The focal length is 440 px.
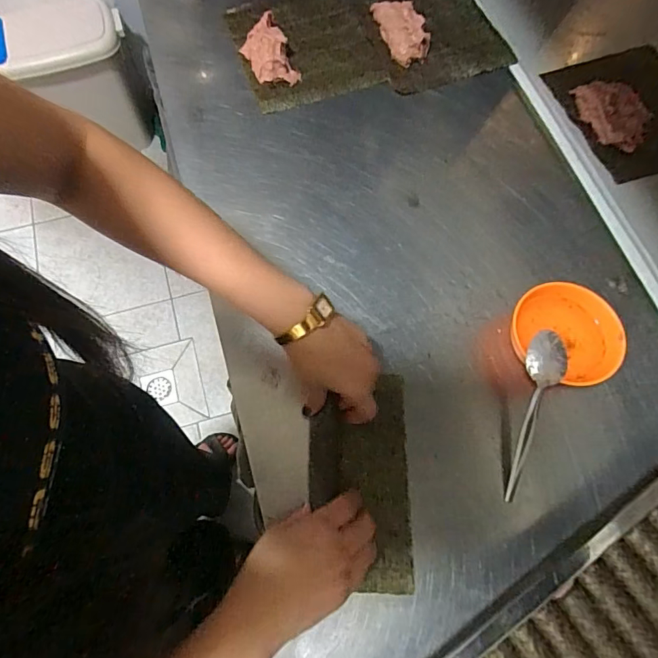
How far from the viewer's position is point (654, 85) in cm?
56.4

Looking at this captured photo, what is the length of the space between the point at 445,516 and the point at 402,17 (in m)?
0.624

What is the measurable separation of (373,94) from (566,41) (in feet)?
1.458

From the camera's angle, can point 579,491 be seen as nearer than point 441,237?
Yes

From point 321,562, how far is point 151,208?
0.946 ft

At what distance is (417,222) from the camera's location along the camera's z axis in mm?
544

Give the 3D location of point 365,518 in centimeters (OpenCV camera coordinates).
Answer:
(2.7, 15.6, 37.4)

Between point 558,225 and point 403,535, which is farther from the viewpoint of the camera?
point 558,225

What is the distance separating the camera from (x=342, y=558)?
1.109 feet

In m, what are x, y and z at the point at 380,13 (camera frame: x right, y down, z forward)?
(0.070, -0.447, 0.607)

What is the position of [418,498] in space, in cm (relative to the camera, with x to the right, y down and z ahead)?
(8.4, 16.4, 44.6)

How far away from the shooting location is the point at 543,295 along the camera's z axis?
483mm

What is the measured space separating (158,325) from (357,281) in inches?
38.38

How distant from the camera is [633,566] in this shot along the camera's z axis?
0.418 metres

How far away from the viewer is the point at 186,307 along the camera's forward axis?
4.345 ft

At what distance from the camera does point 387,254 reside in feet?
1.722

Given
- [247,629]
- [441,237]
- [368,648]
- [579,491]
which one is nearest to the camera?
[247,629]

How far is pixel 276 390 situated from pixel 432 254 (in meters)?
0.245

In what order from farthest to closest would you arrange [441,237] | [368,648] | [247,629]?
1. [441,237]
2. [368,648]
3. [247,629]

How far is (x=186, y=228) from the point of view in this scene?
0.320 meters

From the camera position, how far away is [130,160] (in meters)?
0.301

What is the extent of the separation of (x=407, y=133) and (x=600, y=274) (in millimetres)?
289

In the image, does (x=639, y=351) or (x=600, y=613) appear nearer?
(x=600, y=613)
